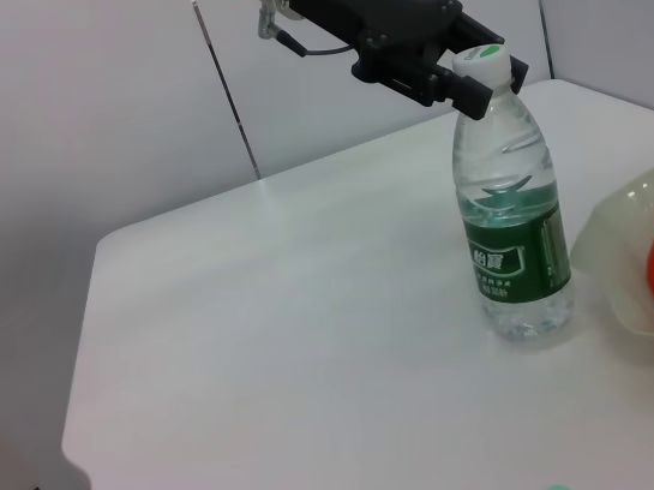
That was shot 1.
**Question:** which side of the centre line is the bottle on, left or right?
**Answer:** right

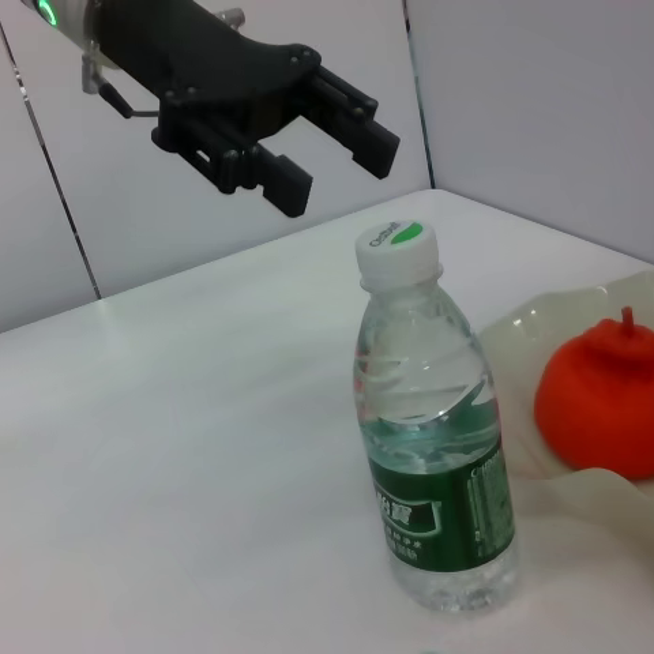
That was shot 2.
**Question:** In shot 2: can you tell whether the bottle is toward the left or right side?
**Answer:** right

